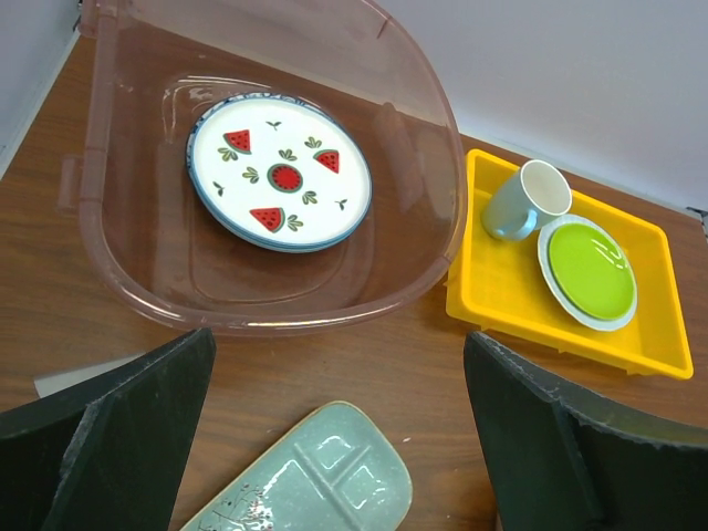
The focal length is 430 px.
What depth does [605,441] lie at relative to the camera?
0.214 ft

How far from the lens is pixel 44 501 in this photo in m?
0.068

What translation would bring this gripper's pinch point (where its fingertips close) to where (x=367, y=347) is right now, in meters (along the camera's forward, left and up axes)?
(0.348, -0.016, -0.066)

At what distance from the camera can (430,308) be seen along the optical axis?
0.547 m

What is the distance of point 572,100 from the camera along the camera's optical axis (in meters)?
0.670

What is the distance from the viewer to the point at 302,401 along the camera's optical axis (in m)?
0.447

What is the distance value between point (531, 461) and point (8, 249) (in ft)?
1.599

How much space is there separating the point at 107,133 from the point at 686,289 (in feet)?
2.920

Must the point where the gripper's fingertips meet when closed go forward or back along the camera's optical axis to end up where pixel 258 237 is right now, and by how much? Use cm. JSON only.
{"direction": "forward", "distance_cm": 28.2}

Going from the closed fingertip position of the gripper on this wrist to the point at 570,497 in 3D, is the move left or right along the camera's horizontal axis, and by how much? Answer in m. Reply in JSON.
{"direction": "right", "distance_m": 0.045}

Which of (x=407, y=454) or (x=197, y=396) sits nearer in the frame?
(x=197, y=396)

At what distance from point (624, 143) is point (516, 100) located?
0.228m

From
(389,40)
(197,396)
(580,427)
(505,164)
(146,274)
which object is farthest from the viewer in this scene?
(505,164)

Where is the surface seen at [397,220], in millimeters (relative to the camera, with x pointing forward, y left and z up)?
(583, -49, 65)

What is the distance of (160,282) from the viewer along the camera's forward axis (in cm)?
44.1

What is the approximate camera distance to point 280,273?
1.612 feet

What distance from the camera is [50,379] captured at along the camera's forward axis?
0.376 metres

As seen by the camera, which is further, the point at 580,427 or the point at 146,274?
the point at 146,274

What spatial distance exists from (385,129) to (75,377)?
0.433 meters

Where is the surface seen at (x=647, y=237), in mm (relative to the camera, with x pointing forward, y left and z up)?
(688, -462, 51)

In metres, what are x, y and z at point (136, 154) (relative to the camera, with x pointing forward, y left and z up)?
(0.483, 0.254, 0.130)

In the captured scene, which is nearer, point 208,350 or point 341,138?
point 208,350

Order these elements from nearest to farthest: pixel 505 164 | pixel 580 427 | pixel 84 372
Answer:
pixel 580 427 → pixel 84 372 → pixel 505 164

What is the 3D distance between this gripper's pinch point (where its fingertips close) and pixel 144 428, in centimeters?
6.6

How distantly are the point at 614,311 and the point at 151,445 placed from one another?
65.0 centimetres

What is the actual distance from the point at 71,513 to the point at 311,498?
37.6 cm

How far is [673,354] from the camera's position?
60.6cm
